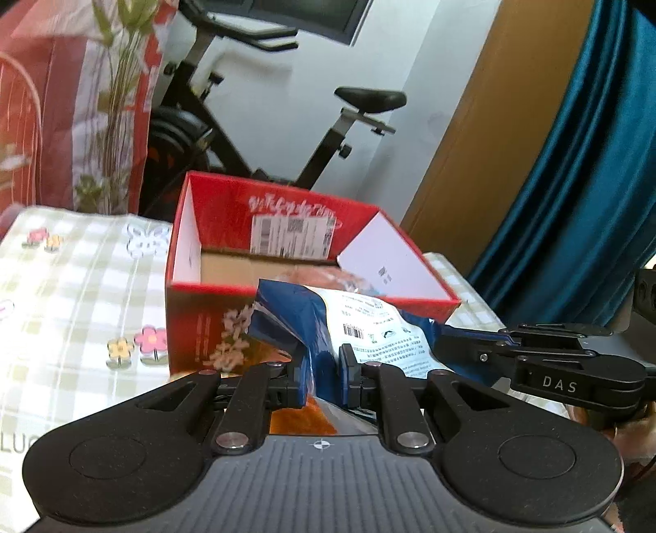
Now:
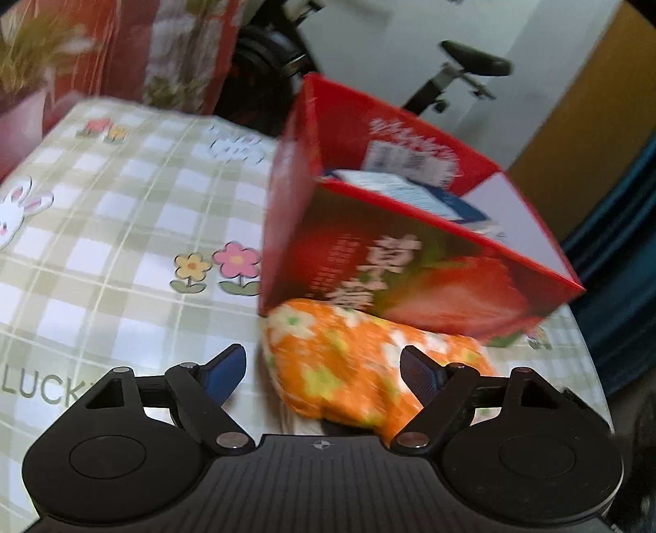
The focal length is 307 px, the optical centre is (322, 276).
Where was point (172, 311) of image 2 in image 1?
[109, 384]
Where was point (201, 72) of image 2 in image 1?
[122, 163]
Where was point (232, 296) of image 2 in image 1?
[151, 367]
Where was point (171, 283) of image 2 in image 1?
[107, 363]
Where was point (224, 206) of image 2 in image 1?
[140, 297]
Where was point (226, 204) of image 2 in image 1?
[141, 296]
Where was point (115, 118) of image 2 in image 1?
[50, 227]
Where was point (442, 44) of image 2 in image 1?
[336, 92]
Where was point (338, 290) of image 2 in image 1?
[215, 352]
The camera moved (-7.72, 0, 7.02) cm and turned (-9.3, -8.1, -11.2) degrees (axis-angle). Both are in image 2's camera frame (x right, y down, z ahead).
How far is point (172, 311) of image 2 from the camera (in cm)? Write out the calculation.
In image 1: (109, 384)
Lens distortion: too large to triangulate
Estimated depth ≈ 20.5 cm
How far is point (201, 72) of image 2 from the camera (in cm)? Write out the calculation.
In image 1: (122, 163)
Lens distortion: too large to triangulate
Estimated depth ≈ 64.0 cm
